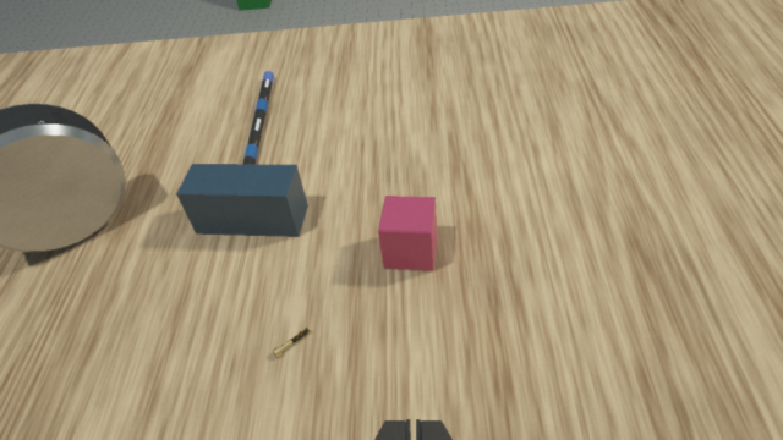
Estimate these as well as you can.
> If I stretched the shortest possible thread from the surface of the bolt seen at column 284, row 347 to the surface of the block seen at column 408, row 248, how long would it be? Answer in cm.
5
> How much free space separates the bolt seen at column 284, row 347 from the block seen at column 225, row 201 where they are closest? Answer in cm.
7
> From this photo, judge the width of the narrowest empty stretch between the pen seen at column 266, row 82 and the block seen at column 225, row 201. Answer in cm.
1
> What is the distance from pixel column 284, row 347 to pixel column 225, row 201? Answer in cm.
9
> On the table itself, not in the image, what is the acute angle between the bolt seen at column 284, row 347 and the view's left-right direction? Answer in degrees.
41
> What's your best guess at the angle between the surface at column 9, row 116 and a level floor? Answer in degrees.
7
